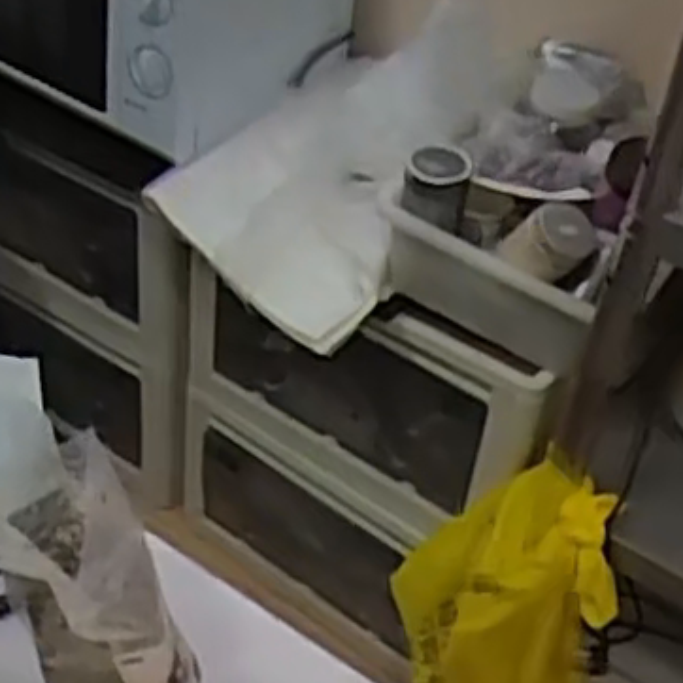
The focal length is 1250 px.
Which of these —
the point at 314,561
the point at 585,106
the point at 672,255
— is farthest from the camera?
the point at 314,561

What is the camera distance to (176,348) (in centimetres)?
158.4

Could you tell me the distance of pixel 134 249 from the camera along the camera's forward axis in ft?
5.18

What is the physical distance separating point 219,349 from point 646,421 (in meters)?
0.52

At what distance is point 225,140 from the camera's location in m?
1.47

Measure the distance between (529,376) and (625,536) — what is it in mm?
186

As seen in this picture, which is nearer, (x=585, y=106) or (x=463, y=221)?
(x=463, y=221)

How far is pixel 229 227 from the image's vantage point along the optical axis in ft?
4.42

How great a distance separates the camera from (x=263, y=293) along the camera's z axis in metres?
1.32

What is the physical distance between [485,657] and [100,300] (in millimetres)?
712

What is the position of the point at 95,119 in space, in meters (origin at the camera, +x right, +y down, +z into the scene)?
(-0.290, -0.261, 1.463)

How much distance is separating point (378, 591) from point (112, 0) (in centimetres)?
77.6

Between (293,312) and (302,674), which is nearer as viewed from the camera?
(302,674)

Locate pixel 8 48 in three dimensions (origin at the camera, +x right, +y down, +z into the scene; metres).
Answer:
(-0.408, -0.360, 1.520)

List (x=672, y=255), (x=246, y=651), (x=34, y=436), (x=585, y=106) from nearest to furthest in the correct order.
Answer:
(x=34, y=436) → (x=246, y=651) → (x=672, y=255) → (x=585, y=106)

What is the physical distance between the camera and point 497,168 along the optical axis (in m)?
1.34

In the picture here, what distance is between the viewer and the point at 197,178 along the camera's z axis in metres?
1.38

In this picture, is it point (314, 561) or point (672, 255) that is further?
point (314, 561)

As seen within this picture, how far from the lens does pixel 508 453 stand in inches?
52.92

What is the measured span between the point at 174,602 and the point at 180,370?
3.073ft

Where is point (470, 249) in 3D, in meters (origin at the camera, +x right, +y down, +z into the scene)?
(0.124, -0.088, 1.216)

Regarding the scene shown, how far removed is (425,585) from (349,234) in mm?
401

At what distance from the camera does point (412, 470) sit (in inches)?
57.00
